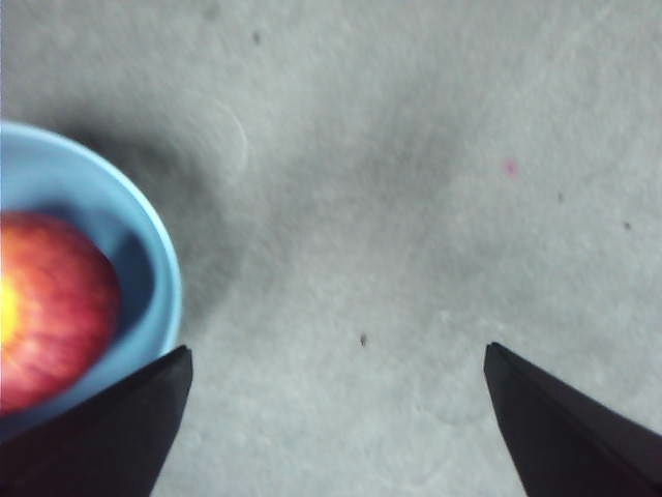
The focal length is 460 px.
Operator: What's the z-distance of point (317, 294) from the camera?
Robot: 23.8 cm
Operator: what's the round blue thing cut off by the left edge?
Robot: a bowl
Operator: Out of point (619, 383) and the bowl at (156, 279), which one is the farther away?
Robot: point (619, 383)
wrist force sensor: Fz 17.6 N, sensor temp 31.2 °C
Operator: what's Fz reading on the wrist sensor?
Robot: 17.6 N
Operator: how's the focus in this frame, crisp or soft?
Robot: soft, a bit blurry
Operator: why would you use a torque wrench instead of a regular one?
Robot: It lets you tighten a fastener to a set torque so you don't over- or under-tighten it.
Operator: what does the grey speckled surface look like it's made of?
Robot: looks like concrete
